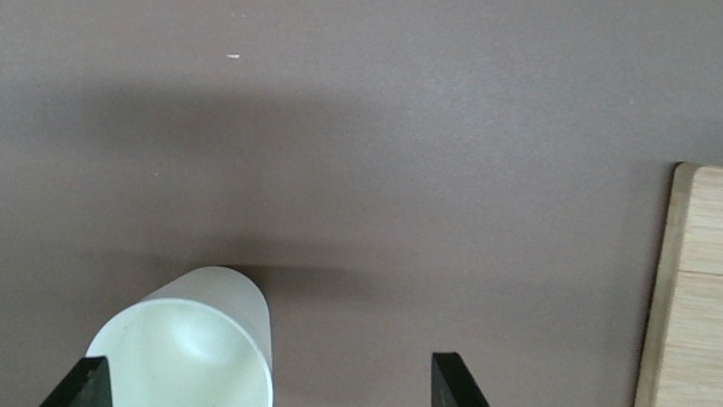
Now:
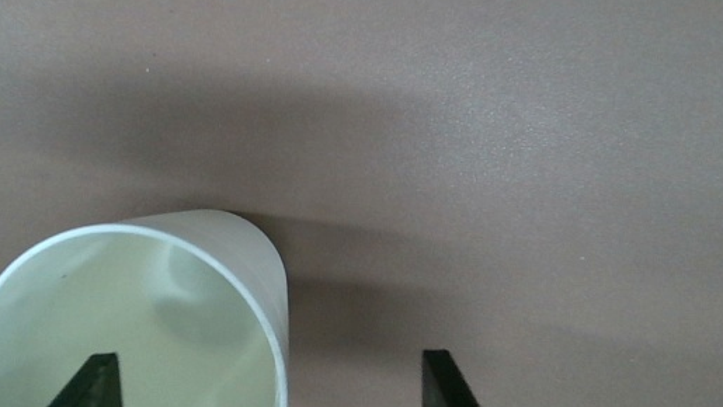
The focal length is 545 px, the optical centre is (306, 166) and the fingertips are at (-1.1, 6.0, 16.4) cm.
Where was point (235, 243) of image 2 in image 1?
[231, 292]
